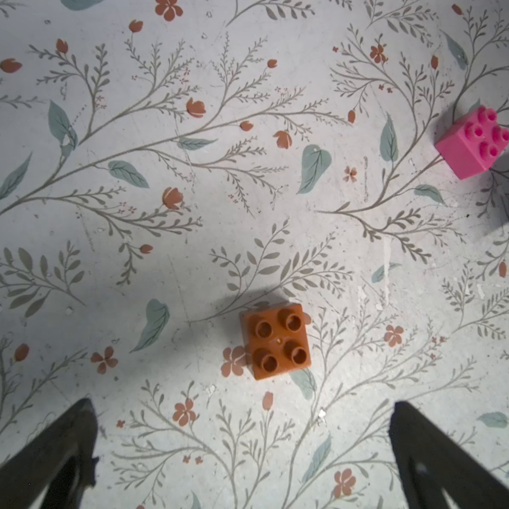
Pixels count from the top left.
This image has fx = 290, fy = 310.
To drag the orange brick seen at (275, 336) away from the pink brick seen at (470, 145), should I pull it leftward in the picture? Yes.
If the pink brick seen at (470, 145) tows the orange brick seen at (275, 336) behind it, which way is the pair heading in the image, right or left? Right.
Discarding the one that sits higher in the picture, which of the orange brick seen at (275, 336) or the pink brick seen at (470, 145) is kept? The orange brick.
